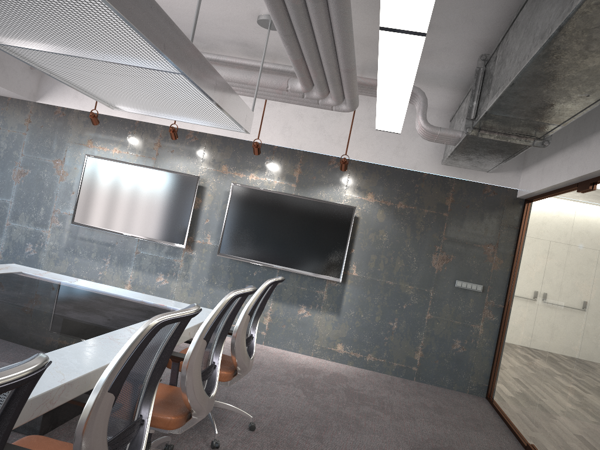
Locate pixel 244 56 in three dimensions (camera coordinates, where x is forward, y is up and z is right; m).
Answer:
(5.95, 1.93, -0.63)

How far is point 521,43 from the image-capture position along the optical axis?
3.17 m

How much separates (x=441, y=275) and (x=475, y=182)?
1.21 meters

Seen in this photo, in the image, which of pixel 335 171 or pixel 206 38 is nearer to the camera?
pixel 206 38

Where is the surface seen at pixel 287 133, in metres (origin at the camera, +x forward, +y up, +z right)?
(6.70, 1.17, -0.16)

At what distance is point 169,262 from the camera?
6843mm

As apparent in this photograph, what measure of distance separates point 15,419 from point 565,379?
4.18 m

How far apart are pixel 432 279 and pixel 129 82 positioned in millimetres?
4244

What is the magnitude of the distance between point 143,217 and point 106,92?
2.75 meters

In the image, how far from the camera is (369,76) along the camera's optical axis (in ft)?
18.9

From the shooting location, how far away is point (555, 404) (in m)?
4.26

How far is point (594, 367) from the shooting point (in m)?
3.71

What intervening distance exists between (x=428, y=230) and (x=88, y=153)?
4.63 metres

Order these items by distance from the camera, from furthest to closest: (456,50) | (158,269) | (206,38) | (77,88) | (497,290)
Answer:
(158,269)
(497,290)
(206,38)
(456,50)
(77,88)

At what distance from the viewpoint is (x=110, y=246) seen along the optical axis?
696cm

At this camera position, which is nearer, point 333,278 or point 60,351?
point 60,351

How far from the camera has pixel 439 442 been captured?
440cm

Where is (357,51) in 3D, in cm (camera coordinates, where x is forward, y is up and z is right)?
(509, 170, 56)

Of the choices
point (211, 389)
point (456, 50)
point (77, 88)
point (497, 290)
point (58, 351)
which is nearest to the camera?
point (58, 351)

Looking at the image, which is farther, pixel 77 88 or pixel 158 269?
pixel 158 269

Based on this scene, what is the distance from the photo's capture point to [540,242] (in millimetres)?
5453

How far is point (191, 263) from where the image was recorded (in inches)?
268

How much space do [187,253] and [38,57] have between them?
11.9ft
